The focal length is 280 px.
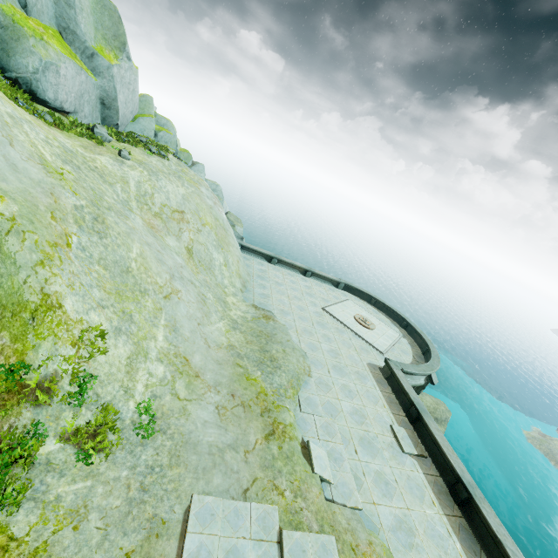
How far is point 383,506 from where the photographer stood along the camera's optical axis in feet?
32.2

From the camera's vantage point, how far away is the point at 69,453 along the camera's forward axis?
6742 mm

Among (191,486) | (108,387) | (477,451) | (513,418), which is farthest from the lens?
(513,418)

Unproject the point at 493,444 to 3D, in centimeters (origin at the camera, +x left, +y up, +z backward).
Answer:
(-2939, -2269, -3831)

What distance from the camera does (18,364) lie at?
6781mm

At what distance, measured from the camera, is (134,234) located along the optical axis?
1159 centimetres

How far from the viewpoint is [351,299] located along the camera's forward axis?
89.9 feet

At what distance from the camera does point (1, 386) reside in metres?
6.51

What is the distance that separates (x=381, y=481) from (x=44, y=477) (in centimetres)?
1071

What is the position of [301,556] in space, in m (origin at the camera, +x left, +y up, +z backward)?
(-0.55, -6.83, -6.87)

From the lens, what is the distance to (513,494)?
3188cm

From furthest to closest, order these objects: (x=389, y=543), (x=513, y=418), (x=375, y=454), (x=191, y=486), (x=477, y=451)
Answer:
(x=513, y=418) > (x=477, y=451) > (x=375, y=454) > (x=389, y=543) > (x=191, y=486)

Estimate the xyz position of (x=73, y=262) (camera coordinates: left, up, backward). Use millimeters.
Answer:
(6100, 479, -8289)

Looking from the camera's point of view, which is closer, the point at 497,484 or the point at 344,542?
the point at 344,542

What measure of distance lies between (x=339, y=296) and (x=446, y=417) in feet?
57.3

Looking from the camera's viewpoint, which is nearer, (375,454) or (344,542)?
(344,542)

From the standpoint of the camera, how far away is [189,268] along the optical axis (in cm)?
1495

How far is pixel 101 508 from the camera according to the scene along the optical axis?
6250mm

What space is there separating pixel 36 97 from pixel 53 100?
2.66 ft

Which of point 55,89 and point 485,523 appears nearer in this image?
point 485,523

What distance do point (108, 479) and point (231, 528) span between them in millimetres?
3232

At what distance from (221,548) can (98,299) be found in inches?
291

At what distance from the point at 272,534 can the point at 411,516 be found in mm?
6004
